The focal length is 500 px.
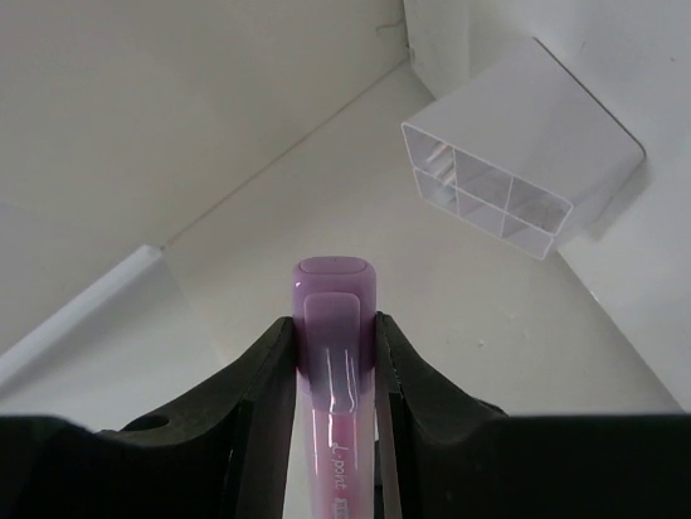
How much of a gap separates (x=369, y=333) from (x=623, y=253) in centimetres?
47.7

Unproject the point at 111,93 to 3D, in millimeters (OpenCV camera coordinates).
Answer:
(-259, -183, 551)

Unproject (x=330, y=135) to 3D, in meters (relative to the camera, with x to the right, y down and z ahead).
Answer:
(-0.026, -0.214, 0.860)

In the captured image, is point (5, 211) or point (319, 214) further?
point (319, 214)

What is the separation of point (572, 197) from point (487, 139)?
0.080 metres

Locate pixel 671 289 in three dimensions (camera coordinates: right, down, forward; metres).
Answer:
(0.315, 0.029, 0.469)

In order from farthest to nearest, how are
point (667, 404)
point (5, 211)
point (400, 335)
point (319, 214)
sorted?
1. point (319, 214)
2. point (667, 404)
3. point (5, 211)
4. point (400, 335)

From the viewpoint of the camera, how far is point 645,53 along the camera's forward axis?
31.3 centimetres

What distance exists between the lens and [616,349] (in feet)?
2.321

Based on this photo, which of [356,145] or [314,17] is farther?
[356,145]

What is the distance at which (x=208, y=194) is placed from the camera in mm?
846

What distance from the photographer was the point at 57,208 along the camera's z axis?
659 millimetres

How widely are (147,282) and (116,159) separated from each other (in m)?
0.317

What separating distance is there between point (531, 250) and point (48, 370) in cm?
87.0

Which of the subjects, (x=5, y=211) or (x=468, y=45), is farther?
(x=5, y=211)

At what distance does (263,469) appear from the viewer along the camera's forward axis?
0.088m

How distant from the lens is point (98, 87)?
53.3 centimetres

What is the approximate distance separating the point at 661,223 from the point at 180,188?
64.7 cm

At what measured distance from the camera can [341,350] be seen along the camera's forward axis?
0.139 m

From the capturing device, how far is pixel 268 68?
66.2cm

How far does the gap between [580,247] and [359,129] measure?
41.2 cm

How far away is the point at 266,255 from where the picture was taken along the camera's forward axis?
2.804 ft

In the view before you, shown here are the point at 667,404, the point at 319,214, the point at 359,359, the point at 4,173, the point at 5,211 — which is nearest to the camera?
the point at 359,359
